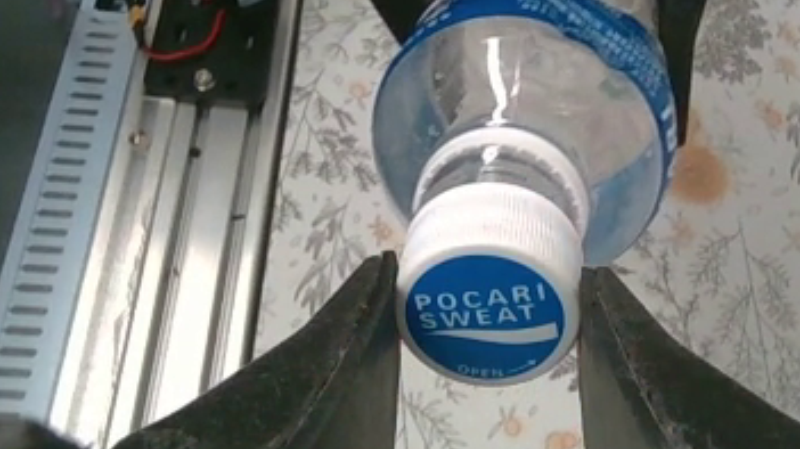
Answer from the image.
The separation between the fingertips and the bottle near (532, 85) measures 3.9 cm.
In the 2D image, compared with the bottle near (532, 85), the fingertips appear lower.
